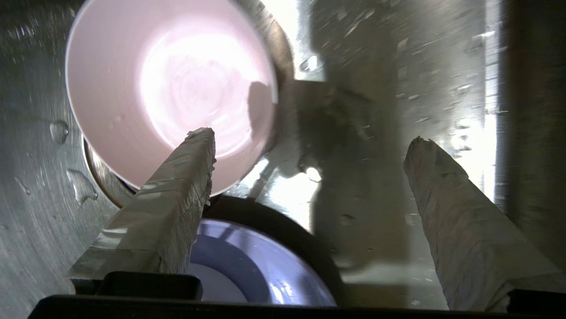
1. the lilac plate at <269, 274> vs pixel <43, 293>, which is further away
That would be pixel <43, 293>.
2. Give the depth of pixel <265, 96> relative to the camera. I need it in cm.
18.2 centimeters.
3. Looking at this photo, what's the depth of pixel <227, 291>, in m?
Maybe 0.219 meters.
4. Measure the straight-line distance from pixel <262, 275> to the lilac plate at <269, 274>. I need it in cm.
About 0.6 centimeters, straight-line.
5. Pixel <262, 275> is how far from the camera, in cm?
Close to 21.6 centimeters.
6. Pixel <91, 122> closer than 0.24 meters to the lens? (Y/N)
Y.
